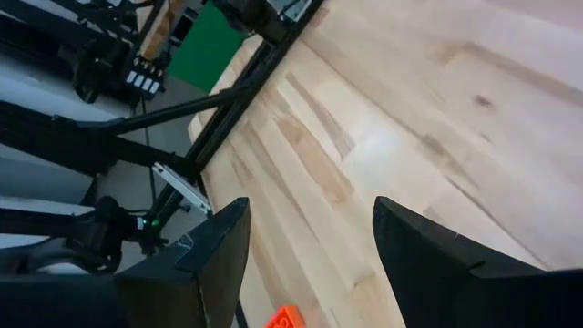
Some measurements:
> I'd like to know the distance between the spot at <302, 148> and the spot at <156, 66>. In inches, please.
59.0 inches.
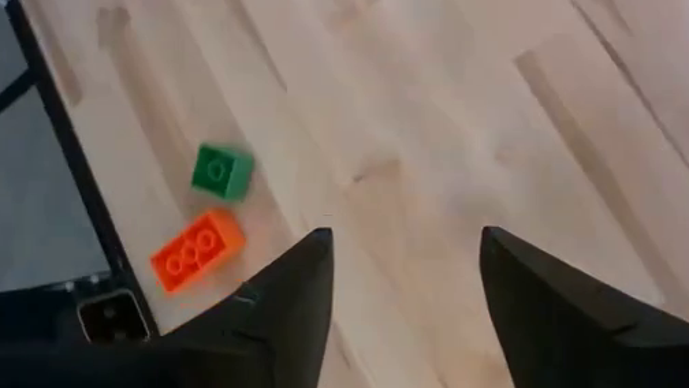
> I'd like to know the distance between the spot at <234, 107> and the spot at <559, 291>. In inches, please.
11.5 inches.
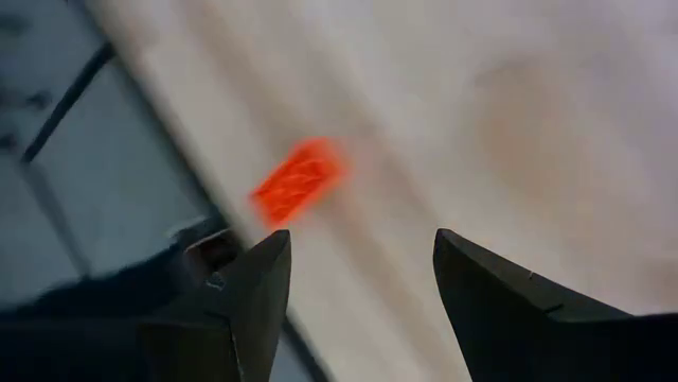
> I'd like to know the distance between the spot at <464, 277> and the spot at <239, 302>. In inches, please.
2.2 inches.
